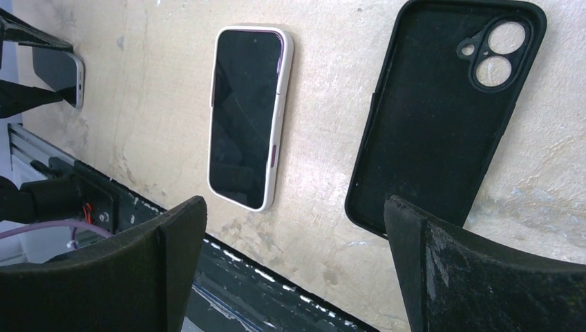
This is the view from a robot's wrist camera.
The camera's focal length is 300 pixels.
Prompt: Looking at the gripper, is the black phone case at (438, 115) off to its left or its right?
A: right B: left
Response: A: right

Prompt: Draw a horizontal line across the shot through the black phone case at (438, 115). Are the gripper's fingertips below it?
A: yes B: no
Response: A: yes

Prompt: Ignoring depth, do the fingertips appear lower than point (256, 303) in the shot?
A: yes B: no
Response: B: no

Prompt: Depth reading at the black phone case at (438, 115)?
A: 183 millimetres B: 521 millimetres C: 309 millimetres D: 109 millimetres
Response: A: 183 millimetres

